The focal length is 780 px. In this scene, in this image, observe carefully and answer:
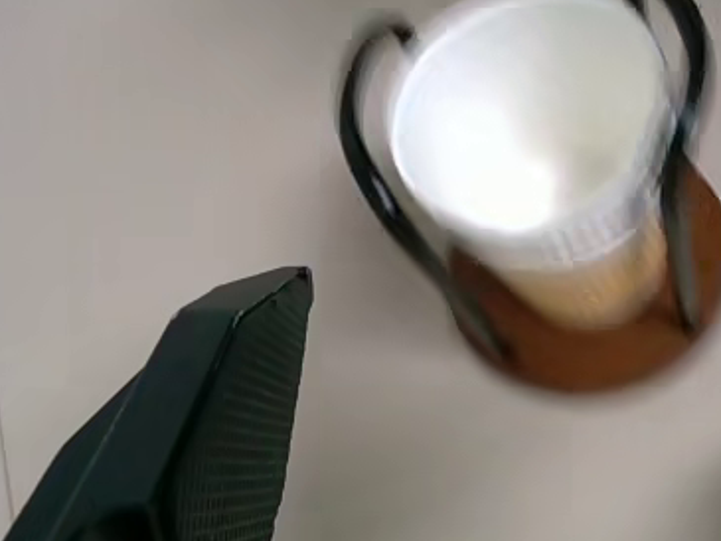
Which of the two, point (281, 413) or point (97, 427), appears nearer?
point (97, 427)

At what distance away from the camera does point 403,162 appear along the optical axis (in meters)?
0.21

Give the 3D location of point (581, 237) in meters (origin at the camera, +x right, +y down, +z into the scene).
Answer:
(0.055, -0.008, 0.186)

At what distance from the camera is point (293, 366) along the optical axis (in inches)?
3.86

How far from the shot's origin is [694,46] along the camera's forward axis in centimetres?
16.8

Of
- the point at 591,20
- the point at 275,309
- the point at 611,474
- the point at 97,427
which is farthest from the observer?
the point at 611,474

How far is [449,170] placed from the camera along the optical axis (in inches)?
8.91

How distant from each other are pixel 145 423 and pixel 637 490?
216 mm

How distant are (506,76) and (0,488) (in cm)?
27.6

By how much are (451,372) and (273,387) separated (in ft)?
0.66

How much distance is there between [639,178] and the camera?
0.569 feet

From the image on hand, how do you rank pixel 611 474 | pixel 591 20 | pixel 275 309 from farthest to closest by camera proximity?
pixel 611 474, pixel 591 20, pixel 275 309

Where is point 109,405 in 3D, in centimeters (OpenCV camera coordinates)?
(-2.2, 1.2, 7.2)

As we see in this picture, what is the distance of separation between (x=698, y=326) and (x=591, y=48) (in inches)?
4.08

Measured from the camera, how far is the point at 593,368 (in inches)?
10.23

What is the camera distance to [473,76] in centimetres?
22.3

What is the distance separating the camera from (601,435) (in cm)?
25.6

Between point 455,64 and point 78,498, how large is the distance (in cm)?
18.1

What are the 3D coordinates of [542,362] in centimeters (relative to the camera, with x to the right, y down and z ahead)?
(6.4, 3.2, 26.8)

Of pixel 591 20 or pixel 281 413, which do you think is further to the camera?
pixel 591 20

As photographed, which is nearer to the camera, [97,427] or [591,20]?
[97,427]

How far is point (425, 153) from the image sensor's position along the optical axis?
21.9cm
